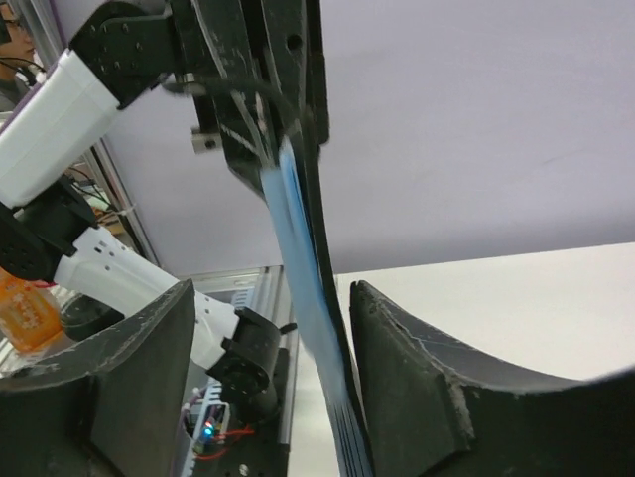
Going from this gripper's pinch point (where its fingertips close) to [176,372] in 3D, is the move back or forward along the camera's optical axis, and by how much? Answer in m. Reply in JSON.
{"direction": "back", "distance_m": 0.034}

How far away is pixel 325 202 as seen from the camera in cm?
74.1

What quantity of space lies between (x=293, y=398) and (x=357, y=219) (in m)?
0.33

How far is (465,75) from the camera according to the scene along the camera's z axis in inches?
24.30

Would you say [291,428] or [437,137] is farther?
[437,137]

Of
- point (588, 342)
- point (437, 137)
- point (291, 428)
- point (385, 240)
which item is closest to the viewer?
point (291, 428)

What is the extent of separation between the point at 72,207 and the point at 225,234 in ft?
1.28

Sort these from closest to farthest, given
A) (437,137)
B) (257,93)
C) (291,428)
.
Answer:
(257,93) → (291,428) → (437,137)

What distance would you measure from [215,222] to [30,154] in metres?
0.44

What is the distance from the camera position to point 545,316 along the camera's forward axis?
24.38 inches

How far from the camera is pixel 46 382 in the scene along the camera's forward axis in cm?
5.9

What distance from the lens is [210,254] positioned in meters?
0.81

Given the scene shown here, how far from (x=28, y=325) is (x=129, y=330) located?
76.6 centimetres

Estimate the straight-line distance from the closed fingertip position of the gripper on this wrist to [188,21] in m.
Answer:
0.14

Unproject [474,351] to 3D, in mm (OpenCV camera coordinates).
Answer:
(32, 23, 91)

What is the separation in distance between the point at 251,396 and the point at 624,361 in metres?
0.45

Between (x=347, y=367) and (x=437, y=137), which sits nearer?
(x=347, y=367)

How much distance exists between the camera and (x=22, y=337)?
0.70m

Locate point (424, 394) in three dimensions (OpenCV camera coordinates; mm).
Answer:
(18, 27, 76)

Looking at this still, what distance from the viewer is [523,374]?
0.248 feet

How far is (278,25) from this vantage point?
189 millimetres

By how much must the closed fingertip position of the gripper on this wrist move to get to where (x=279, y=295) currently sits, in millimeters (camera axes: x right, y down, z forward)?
(-52, 82, 598)

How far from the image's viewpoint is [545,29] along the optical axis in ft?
1.91

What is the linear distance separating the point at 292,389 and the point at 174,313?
499mm

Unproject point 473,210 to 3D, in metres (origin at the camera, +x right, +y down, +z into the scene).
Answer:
(0.256, -0.047, 0.736)

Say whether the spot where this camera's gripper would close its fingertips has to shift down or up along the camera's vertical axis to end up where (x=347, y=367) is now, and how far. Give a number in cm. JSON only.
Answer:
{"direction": "down", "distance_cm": 2.2}

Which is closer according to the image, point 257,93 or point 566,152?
point 257,93
